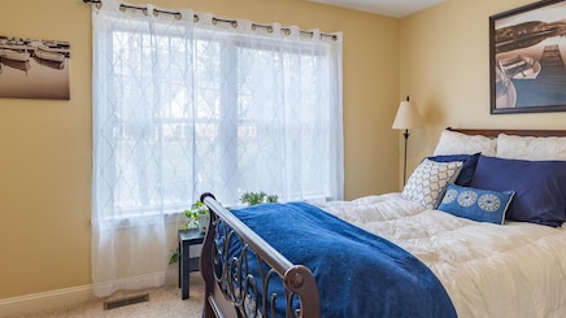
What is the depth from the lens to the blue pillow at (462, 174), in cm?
269.3
